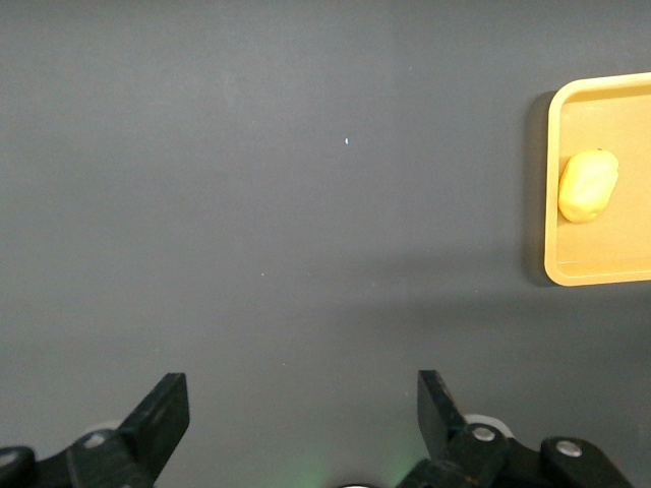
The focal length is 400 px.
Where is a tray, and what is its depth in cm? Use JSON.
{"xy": [597, 112], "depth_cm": 50.1}
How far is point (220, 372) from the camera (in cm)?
61.4
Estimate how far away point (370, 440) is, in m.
0.633
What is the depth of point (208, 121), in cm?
52.2
